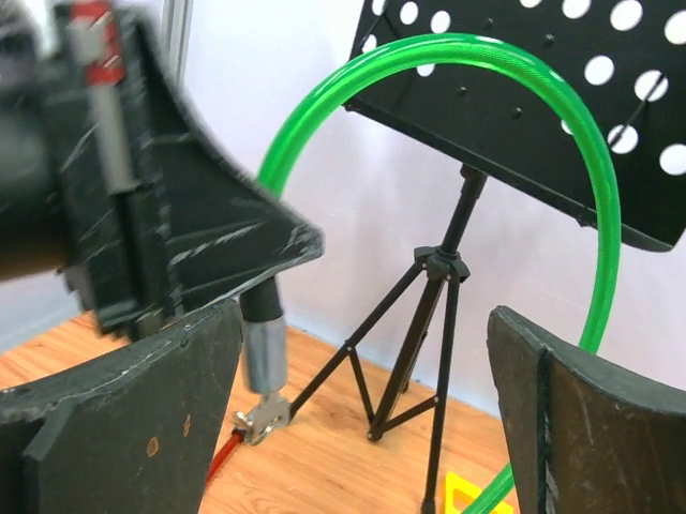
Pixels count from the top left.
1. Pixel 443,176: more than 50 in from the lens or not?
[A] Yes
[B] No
B
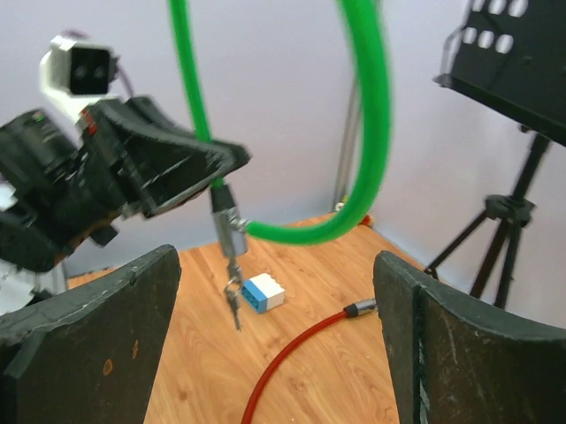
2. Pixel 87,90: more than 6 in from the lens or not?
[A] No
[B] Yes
B
